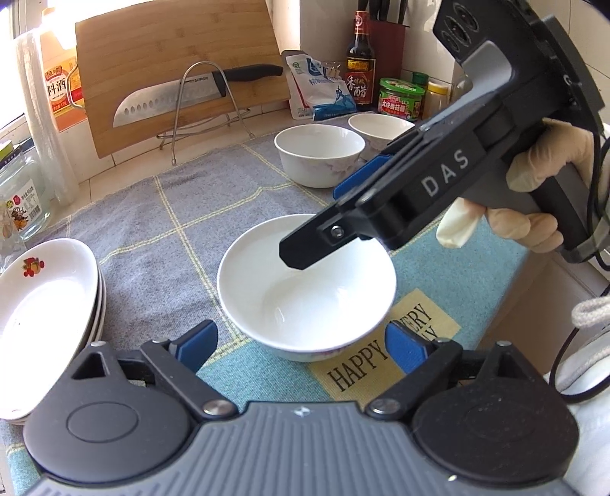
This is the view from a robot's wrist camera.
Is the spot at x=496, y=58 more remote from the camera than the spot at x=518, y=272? No
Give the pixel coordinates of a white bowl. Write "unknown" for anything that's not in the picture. x=307, y=286
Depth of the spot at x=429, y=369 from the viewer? It's 76 mm away.
